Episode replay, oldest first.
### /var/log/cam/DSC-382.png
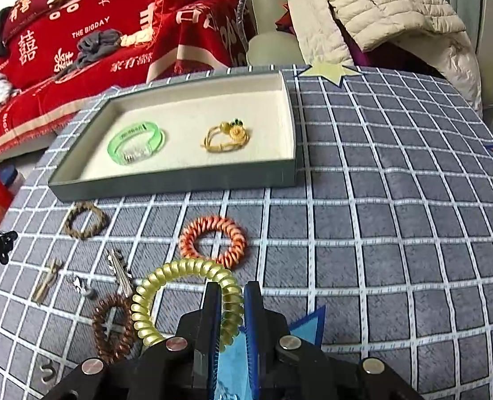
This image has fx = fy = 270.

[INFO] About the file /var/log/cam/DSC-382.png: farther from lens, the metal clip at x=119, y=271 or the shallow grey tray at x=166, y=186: The shallow grey tray.
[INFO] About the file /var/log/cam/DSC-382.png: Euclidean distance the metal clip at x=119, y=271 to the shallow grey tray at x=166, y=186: 9.6cm.
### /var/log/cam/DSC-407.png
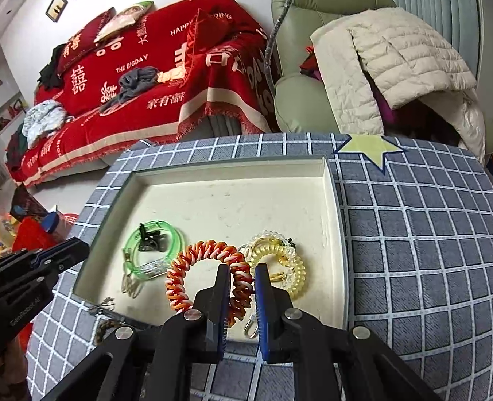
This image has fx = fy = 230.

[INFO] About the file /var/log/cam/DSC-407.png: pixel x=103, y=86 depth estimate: 132.4cm.
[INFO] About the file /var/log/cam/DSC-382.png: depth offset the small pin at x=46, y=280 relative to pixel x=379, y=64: -35.1cm.
